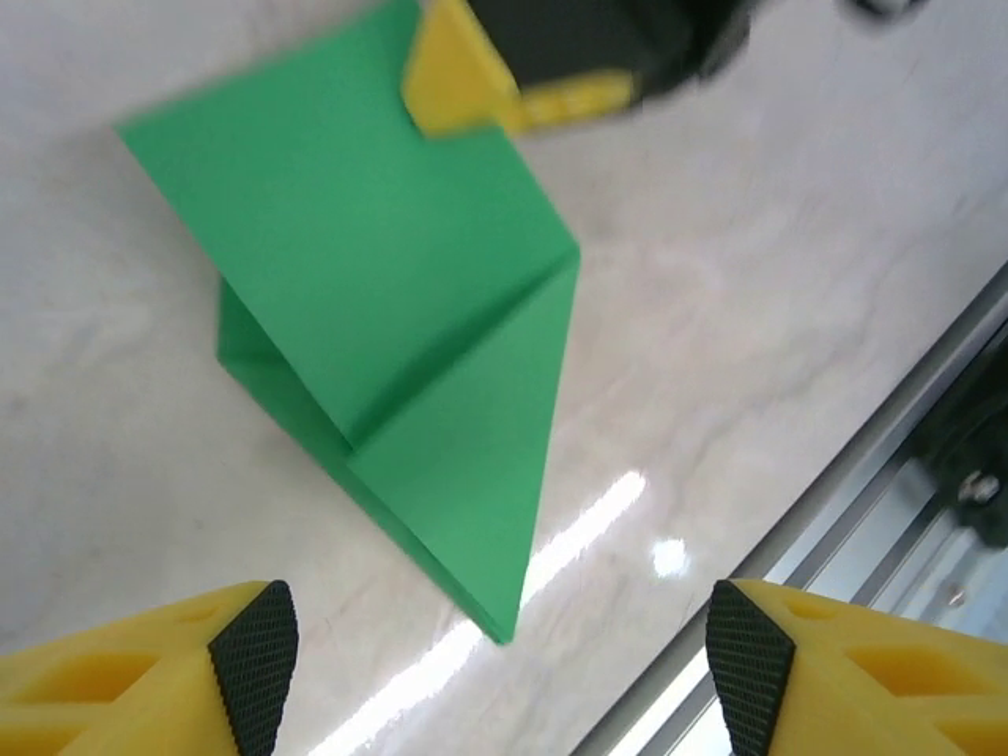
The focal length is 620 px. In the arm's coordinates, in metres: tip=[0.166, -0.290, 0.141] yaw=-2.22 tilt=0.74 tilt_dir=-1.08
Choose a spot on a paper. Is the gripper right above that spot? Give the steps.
Paper: pixel (394, 363)
Going straight down, the gripper lands at: (368, 556)
Offset right in the picture ~ 0.000 m
Offset up in the picture ~ 0.058 m
Picture right, in the arm's axes = (cos(yaw), sin(yaw)) = (cos(-2.22), sin(-2.22)) = (-0.605, -0.797)
Picture up, in the arm's axes = (-sin(yaw), cos(yaw)) = (0.797, -0.605)
Move = offset right * picture right + offset up * picture up = 0.000 * (-0.605, -0.797) + 0.058 * (0.797, -0.605) = (0.046, -0.035) m
New position = tip + move = (0.166, -0.290) + (0.046, -0.035) = (0.212, -0.325) m
Distance to move = sqrt(0.046**2 + (-0.035)**2) = 0.058 m
Lined up (within 0.02 m)? 0.058 >= 0.02, so no
